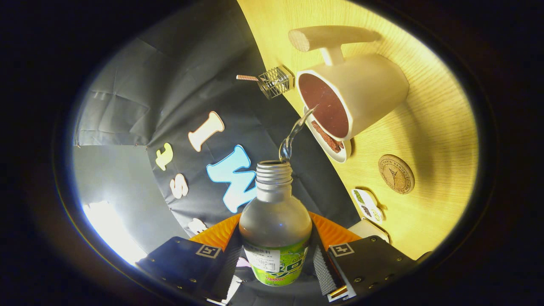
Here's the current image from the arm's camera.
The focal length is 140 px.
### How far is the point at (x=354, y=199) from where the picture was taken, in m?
Around 0.501 m

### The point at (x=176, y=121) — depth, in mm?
Around 807 mm

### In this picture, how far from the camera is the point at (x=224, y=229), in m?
Around 0.096 m

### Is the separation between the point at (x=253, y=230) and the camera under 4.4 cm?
No

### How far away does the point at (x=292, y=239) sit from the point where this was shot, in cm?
Around 8.8 cm

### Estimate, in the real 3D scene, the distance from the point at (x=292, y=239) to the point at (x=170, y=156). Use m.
Around 1.103 m

